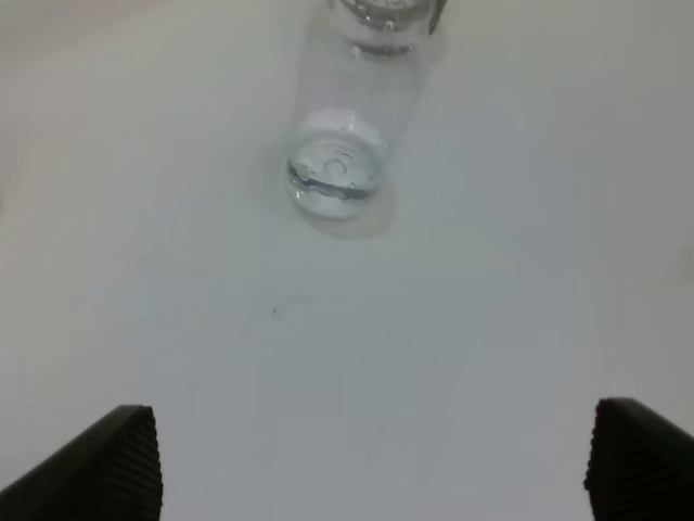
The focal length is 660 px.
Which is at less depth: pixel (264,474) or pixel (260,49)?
Pixel (264,474)
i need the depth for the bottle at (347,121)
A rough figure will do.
35 cm
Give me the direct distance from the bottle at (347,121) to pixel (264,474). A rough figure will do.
19 cm
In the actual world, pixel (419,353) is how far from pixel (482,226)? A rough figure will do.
8 cm
